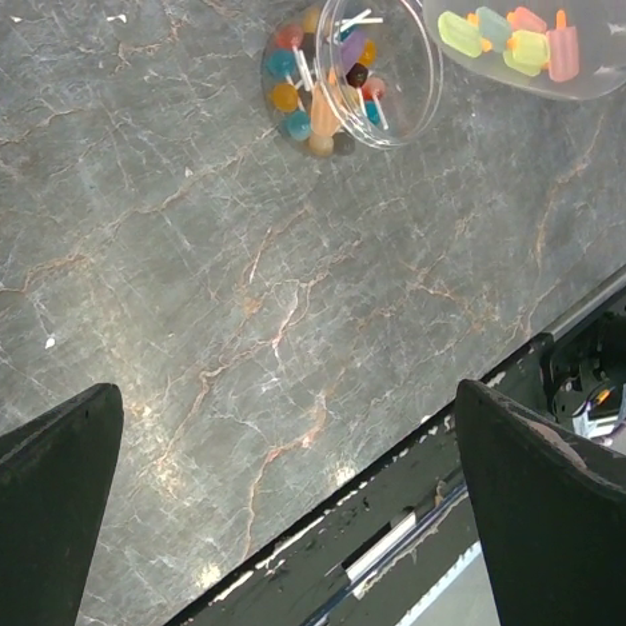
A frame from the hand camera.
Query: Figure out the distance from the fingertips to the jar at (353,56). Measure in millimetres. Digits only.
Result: 242
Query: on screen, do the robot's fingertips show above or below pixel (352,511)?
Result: above
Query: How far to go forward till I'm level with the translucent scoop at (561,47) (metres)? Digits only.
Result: 0.200
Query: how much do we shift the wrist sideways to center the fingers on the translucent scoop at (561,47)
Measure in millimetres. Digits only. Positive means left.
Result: -134
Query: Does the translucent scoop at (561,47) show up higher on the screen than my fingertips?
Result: yes
